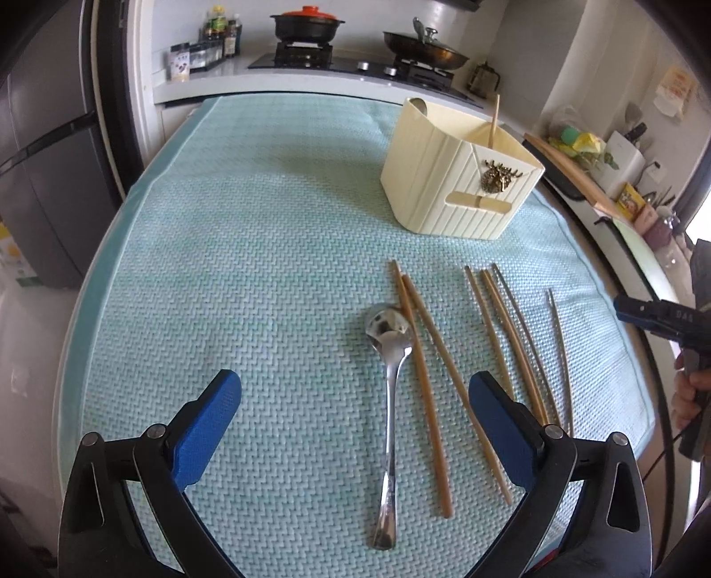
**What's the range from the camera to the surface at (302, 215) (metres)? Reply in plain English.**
Maybe 0.289 meters.

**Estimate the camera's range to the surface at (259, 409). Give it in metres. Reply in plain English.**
Its depth is about 0.170 meters.

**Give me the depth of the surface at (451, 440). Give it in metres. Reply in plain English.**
Its depth is about 0.179 meters.

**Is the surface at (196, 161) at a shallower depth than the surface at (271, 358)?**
no

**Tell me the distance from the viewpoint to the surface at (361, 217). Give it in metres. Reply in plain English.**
Approximately 0.305 meters.

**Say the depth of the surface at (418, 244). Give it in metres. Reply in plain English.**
It's 0.298 meters away.

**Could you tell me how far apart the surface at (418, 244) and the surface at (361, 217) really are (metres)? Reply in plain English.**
Best guess: 0.071 meters.

